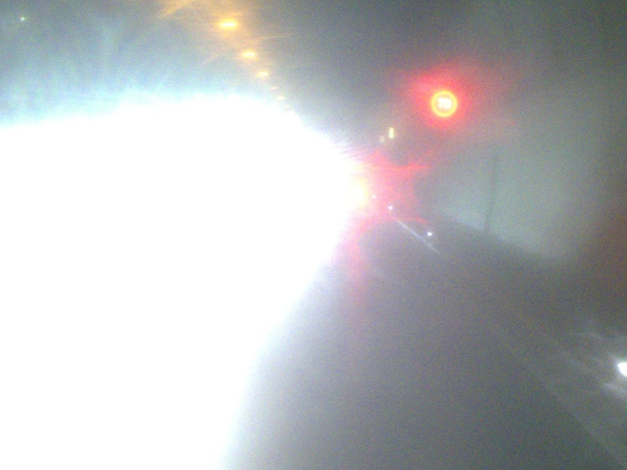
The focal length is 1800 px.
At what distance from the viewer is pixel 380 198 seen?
34.8 m

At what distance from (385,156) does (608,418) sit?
2421cm

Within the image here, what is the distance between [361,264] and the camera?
3494 centimetres

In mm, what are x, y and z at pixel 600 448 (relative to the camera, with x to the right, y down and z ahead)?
(1589, 1172, 9971)

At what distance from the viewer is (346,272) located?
34.8 meters

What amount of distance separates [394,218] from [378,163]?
1108mm

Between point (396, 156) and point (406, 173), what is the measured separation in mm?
392

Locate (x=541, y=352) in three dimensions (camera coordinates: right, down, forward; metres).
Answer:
(1.82, 0.93, 14.35)

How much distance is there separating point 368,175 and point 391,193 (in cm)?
55

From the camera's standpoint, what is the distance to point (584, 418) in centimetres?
1101

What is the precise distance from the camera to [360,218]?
34934 mm

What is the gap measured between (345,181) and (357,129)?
1024 mm

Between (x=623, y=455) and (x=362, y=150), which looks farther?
(x=362, y=150)

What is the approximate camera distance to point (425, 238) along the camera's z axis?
34623 millimetres

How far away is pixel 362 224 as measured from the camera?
1372 inches

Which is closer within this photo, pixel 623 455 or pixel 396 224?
pixel 623 455

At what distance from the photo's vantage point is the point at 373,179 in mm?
34943

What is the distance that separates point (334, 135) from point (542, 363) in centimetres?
2125

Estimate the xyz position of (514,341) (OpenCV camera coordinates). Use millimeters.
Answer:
(1747, 920, 15693)

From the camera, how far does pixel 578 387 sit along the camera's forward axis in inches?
488
